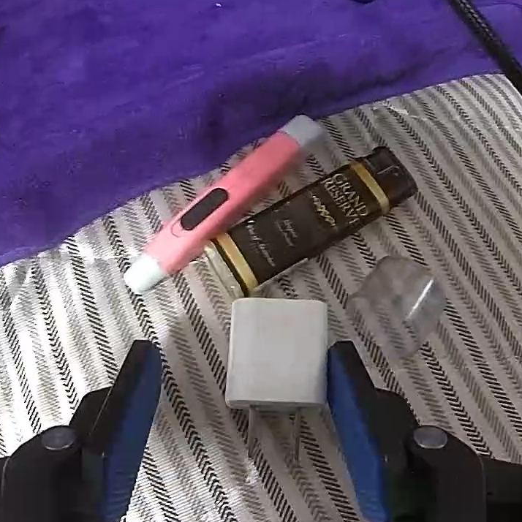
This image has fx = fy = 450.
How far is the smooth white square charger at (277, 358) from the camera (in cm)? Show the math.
Real size ≈ 3.1 cm
Endpoints: (275, 411), (281, 298)
Size in pixels = √((281 - 275)² + (411 - 298)²) = 113 px
Depth = focal length · real size / size in pixels = 450 · 3.1 / 113 = 12.3 cm
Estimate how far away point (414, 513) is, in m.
0.063
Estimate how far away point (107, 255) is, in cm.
15.4
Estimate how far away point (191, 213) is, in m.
0.143
